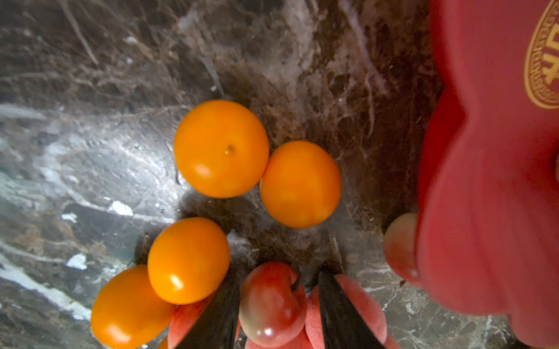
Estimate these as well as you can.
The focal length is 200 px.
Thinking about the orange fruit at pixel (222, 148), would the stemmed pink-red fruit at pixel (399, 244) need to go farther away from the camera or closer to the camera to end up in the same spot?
closer
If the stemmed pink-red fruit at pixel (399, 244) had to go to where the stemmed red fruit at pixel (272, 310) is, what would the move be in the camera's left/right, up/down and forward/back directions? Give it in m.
left 0.065, down 0.021 and back 0.017
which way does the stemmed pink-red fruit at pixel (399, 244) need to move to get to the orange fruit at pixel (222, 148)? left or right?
left
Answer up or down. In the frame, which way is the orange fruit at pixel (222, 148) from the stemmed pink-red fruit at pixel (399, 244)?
up
